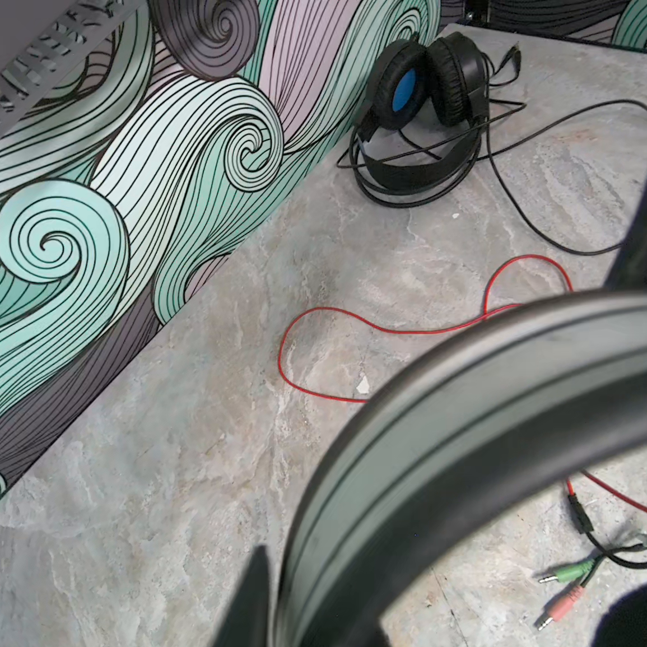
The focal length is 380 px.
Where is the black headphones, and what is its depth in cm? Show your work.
Location: (446, 71)
Edges: (363, 101), (482, 136)
Size in the image = sqrt((482 - 363)**2 + (136 - 101)**2) = 124 px
Real size ~ 17.5 cm
Depth = focal length * real size / size in the image = 380 * 17.5 / 124 = 53.6 cm
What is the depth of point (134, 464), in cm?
51.9
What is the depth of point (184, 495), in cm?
47.4
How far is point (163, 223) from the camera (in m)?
0.55
